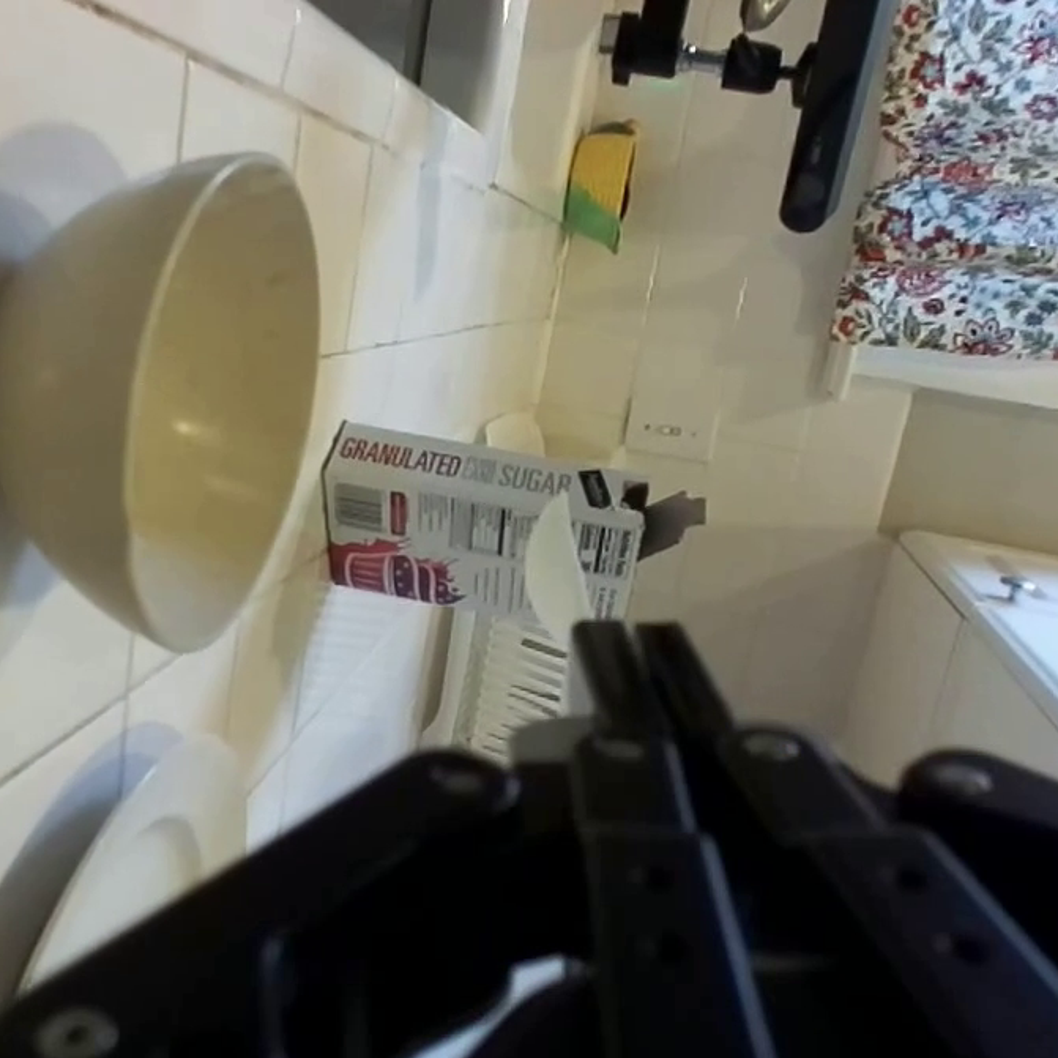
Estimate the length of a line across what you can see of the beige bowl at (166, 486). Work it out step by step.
Real size ≈ 10.1 cm
Opposite edges: (98, 604), (186, 162)
Apparent size = √((186 − 98)² + (604 − 162)²) = 451 px
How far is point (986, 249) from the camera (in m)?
1.315
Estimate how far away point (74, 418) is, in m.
0.243
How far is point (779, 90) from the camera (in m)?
1.351
